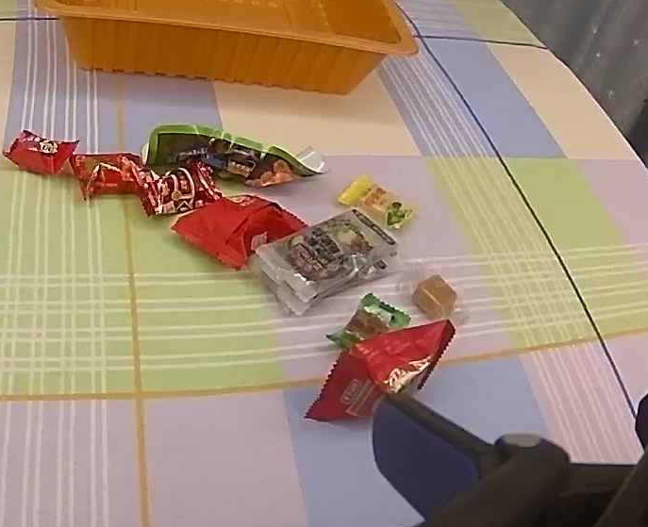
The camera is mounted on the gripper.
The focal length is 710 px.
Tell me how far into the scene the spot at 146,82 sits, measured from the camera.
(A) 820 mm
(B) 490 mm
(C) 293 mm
B

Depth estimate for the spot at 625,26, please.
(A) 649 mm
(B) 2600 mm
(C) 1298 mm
C

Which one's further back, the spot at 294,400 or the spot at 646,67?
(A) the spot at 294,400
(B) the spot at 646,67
B

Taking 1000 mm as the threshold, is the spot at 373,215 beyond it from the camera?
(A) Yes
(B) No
B

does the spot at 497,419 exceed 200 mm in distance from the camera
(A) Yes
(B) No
A

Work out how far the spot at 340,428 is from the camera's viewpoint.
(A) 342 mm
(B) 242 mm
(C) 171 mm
A

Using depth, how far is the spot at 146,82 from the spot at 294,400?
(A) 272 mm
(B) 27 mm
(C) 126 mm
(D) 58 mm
A

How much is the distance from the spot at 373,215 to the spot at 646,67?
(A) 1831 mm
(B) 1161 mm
B

